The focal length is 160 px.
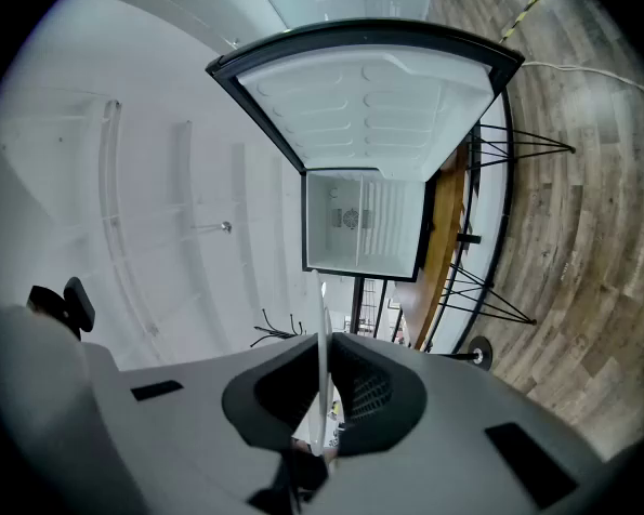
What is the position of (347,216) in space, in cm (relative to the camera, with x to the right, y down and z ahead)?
(14.9, -23.3, 91.1)

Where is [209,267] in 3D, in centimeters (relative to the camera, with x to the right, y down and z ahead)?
(-259.6, 25.3, 337.3)

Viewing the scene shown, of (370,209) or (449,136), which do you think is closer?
(449,136)

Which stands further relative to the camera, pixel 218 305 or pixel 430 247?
pixel 218 305

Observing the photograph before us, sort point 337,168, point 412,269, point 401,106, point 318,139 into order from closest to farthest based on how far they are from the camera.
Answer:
point 401,106, point 318,139, point 337,168, point 412,269

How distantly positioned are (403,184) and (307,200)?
0.56 metres

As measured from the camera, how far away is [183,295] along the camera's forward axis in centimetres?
274.0

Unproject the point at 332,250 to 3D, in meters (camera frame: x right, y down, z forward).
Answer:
(0.066, -0.043, 0.992)

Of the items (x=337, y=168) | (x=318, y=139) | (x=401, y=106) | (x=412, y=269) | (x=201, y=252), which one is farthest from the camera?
(x=201, y=252)

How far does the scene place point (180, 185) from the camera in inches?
96.93

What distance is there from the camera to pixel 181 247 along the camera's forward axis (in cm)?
270.4

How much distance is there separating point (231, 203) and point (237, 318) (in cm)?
307.6

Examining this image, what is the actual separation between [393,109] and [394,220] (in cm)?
66.7

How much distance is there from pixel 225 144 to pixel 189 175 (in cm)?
132.3

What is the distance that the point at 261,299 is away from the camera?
471.1 centimetres

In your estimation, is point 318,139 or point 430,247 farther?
point 430,247

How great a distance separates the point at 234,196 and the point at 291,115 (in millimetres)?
4288

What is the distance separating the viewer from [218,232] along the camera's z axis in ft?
11.54

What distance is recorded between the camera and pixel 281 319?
186.76 inches

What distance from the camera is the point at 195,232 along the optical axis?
2951 millimetres

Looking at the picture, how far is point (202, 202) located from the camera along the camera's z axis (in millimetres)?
3019

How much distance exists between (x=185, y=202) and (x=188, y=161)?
860mm

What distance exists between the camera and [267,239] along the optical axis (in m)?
4.43
